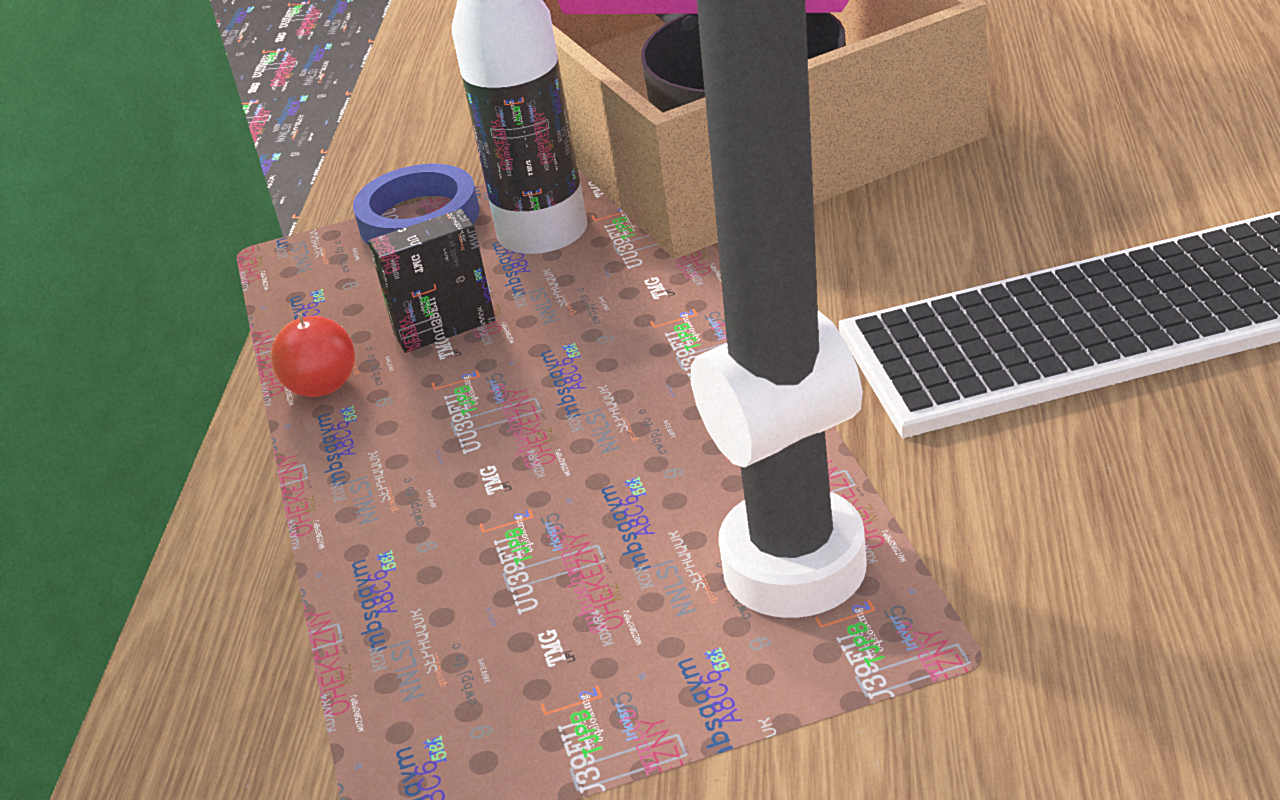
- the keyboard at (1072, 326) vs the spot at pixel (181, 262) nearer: keyboard at (1072, 326)
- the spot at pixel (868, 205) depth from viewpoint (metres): 1.3
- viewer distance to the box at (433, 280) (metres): 1.2
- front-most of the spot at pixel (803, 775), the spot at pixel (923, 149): spot at pixel (803, 775)
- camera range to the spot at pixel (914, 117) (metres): 1.4
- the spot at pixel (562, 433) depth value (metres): 1.2
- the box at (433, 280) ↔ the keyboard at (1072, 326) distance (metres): 0.5
